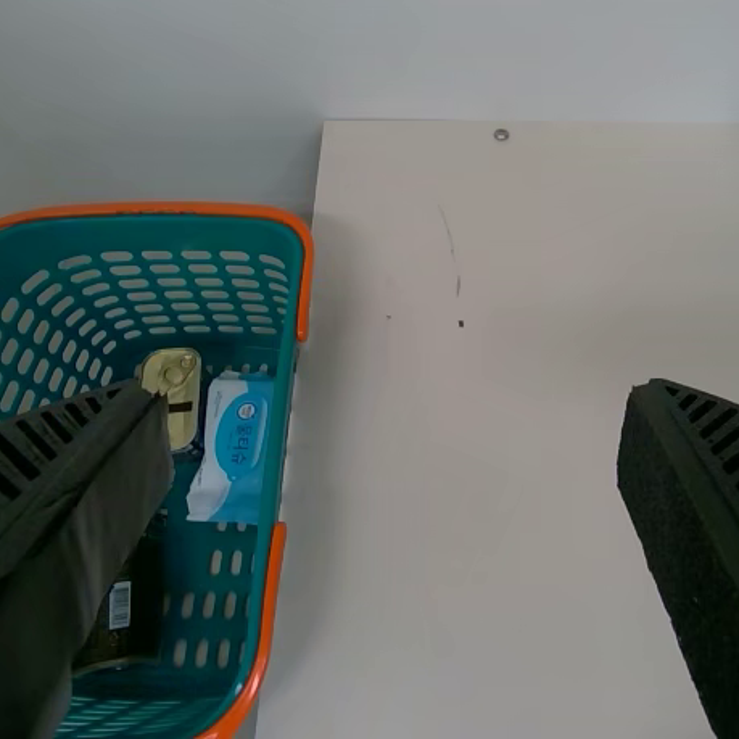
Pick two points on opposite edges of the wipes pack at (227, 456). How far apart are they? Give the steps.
Real size ≈ 13.1 cm
Opposite edges: (221, 520), (237, 374)
Size in the image = √((237 − 221)² + (520 − 374)²) = 147 px
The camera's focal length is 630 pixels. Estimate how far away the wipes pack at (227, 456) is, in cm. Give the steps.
Distance = focal length × real size / size in the image = 630 × 13.1 / 147 = 56.1 cm
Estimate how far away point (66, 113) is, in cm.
59.5
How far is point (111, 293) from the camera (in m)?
0.574
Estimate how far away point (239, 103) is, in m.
0.587
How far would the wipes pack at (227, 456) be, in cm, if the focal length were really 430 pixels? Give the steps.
Distance = focal length × real size / size in the image = 430 × 13.1 / 147 = 38.3 cm
